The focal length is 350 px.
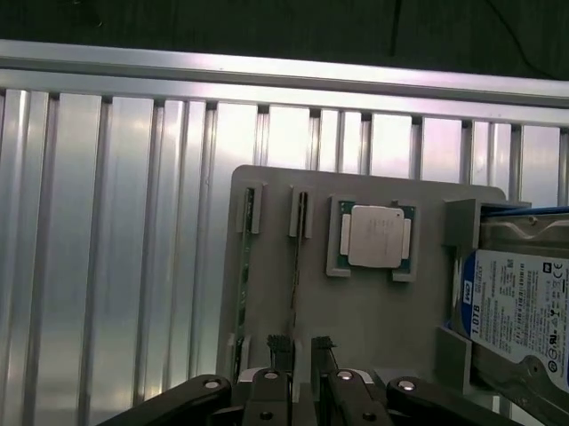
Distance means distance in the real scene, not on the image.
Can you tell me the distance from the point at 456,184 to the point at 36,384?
1.137 feet

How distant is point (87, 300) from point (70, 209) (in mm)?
70

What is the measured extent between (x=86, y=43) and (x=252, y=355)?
1232 millimetres

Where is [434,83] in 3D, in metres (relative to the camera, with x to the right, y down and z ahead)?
(0.118, -0.105, 0.272)

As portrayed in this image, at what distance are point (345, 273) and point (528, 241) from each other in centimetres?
11.0

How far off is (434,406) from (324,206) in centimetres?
17.7

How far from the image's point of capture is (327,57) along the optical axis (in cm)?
112.9

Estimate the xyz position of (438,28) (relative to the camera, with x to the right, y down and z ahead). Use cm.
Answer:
(51.7, -63.0, 115.6)

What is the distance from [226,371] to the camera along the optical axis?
0.241 m

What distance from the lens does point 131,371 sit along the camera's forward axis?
0.841 ft

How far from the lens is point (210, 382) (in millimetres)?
101

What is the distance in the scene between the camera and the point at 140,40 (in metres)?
1.108

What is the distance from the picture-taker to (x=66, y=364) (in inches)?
10.05

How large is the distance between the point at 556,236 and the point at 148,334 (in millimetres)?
260

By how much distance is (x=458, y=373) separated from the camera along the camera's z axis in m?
0.227

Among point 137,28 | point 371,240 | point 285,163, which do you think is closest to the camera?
point 371,240

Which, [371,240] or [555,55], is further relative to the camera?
[555,55]

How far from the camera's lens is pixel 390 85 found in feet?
0.890

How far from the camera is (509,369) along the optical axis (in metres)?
0.188

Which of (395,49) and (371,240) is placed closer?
(371,240)

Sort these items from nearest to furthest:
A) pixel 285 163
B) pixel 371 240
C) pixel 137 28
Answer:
pixel 371 240
pixel 285 163
pixel 137 28

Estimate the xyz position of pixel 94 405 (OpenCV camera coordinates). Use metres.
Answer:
(-0.139, 0.138, 0.254)
